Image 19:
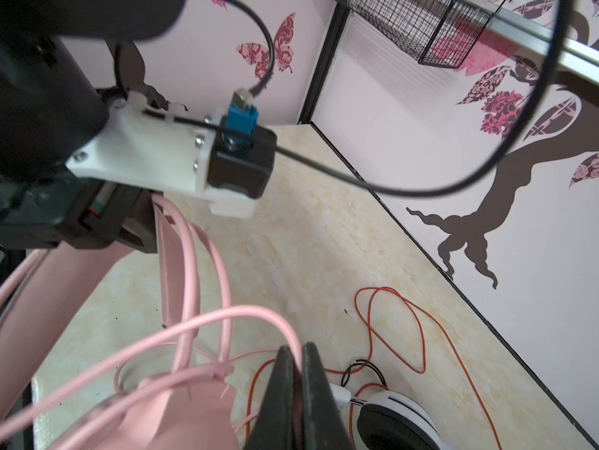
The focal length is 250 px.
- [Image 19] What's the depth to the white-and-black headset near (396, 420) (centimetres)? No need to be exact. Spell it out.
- thirty centimetres
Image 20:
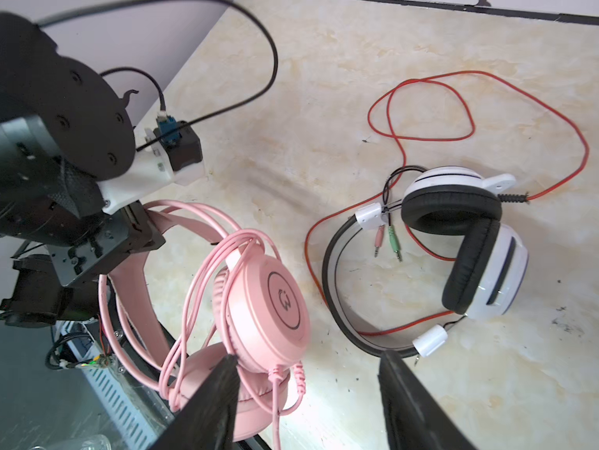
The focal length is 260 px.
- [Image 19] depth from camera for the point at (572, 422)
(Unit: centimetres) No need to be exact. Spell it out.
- forty-nine centimetres
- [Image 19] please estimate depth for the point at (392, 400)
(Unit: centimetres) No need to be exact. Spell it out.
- thirty-two centimetres
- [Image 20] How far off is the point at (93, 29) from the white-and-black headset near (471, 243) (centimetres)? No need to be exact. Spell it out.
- eighty centimetres
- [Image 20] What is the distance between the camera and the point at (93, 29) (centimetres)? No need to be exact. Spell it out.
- fifty-six centimetres
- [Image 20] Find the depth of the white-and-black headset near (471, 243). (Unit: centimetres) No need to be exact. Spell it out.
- twenty-four centimetres
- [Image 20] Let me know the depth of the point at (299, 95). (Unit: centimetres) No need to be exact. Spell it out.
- fifty centimetres
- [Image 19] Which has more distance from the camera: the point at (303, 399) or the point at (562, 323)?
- the point at (562, 323)
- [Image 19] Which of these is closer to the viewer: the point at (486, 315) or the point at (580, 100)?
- the point at (580, 100)
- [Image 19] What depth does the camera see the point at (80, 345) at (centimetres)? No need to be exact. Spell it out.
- thirty-two centimetres
